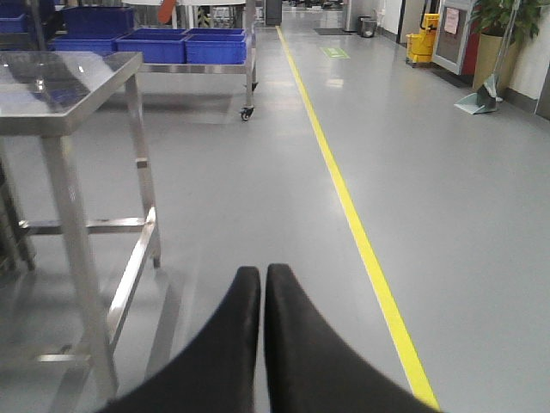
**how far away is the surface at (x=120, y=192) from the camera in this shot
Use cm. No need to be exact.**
Approx. 210 centimetres.

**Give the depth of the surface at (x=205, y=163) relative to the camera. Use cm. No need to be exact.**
Approx. 240 centimetres.

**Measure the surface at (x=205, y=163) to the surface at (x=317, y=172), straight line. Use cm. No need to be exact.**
Approx. 63 centimetres.

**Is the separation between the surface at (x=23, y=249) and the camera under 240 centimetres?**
Yes.

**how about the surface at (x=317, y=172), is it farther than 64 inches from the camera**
Yes.

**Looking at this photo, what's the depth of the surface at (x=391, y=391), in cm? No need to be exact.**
Approx. 7 centimetres.

